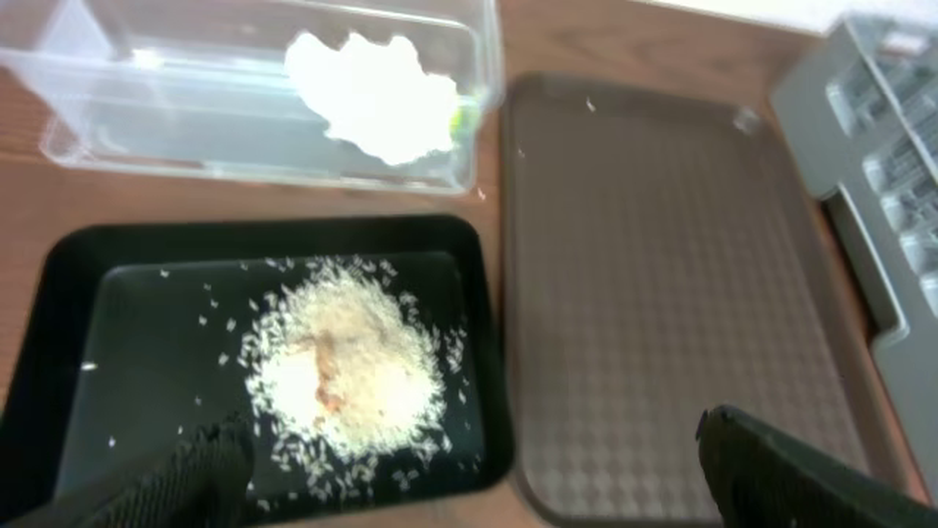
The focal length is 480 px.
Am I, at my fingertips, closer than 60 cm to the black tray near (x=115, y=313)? yes
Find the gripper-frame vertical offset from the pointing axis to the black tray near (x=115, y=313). 9.3 cm down
